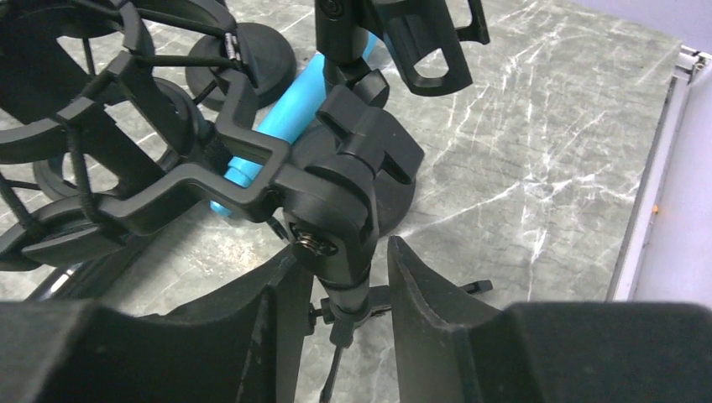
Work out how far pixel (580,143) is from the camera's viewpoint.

The distance from the camera to pixel (580,143) is 334 millimetres.

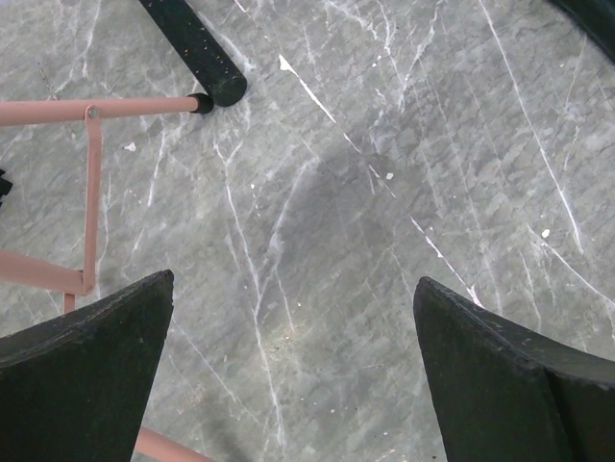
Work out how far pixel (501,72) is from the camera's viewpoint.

The distance from the camera to pixel (501,72) is 401 millimetres.

